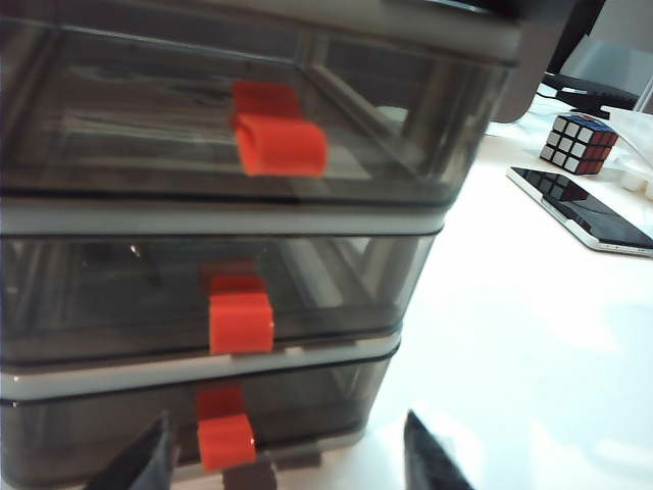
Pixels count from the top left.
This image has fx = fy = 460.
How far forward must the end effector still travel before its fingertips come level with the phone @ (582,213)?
0.350 m
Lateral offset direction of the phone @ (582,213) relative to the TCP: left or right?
right
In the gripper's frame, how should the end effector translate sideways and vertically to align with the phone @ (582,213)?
right by 0.246 m; down by 0.113 m
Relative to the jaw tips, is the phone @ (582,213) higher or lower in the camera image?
higher
